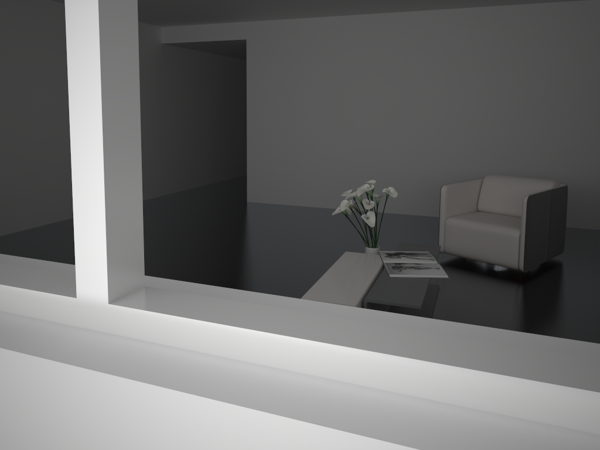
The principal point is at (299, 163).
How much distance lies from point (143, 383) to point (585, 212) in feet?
18.6

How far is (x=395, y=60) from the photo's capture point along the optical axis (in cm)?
637

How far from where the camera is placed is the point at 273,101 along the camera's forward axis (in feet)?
23.1

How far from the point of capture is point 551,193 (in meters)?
4.28

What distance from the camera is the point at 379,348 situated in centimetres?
82

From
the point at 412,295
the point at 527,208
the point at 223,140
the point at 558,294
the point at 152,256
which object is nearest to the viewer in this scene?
the point at 412,295

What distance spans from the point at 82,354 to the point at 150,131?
22.4ft

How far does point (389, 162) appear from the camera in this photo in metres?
6.52

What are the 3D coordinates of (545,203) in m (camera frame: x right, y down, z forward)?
(2.00, 0.33, 4.20)

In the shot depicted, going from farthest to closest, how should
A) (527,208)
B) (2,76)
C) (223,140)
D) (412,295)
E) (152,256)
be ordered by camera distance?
(223,140), (2,76), (152,256), (527,208), (412,295)

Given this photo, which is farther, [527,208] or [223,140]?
[223,140]

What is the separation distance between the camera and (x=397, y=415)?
2.44 ft

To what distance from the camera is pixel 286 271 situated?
13.7ft

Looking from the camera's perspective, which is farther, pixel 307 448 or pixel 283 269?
pixel 283 269

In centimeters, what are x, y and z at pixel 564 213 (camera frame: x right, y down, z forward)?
(232, 44, 452)

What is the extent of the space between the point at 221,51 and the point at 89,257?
788 cm

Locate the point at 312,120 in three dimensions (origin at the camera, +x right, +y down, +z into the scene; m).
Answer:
(0.16, -0.56, 6.85)

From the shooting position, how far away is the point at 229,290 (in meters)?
1.26

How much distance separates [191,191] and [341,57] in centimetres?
327

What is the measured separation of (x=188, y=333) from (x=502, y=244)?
3.68 m

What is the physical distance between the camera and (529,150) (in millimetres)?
5913

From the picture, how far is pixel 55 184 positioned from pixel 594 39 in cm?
619

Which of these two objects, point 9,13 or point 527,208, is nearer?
point 527,208
